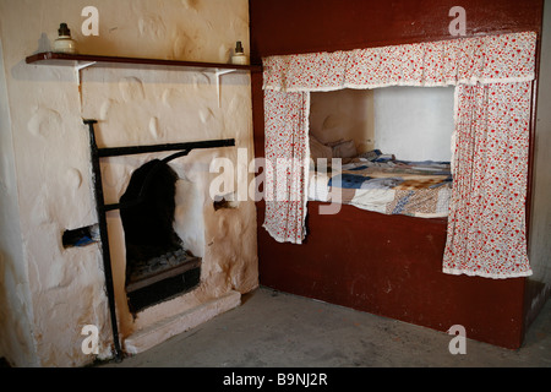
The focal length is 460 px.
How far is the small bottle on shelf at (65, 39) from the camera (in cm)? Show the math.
Edge pixels: (64, 22), (64, 53)
Real size ≈ 19.7 cm
Apparent size = 53 - 22 = 31 px
Distance from the camera = focal length · real size / apparent size = 460 · 19.7 / 31 = 292.3 cm
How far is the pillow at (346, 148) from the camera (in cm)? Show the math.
Edge pixels: (332, 149), (356, 149)
Real size ≈ 32.4 cm
Apparent size = 356 - 332 = 24 px
Distance from the camera = focal length · real size / apparent size = 460 · 32.4 / 24 = 621.0 cm
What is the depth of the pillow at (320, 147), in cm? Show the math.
Edge pixels: (312, 135), (313, 159)
Real size ≈ 29.7 cm
Apparent size = √((313 - 312)² + (159 - 135)²) = 24 px
Distance from the camera = focal length · real size / apparent size = 460 · 29.7 / 24 = 569.2 cm
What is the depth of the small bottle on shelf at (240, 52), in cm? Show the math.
Edge pixels: (239, 40), (239, 64)
Real size ≈ 23.0 cm
Apparent size = 64 - 40 = 24 px
Distance from the camera = focal length · real size / apparent size = 460 · 23.0 / 24 = 440.8 cm
